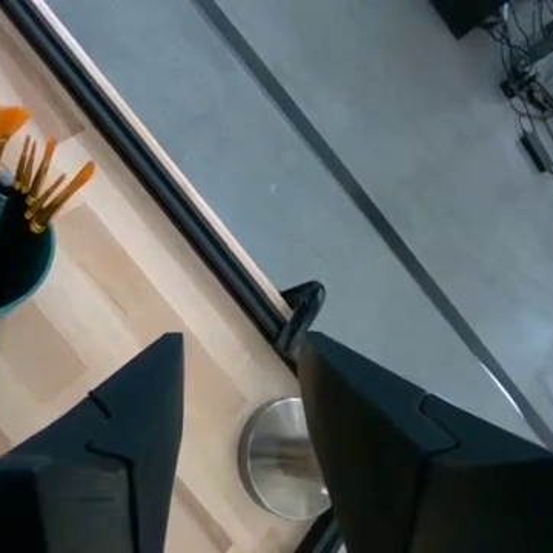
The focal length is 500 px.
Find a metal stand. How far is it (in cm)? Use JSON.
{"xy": [277, 460], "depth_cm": 41.2}
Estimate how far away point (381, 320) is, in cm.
164.1
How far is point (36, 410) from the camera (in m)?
0.36
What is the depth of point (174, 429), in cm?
9.1
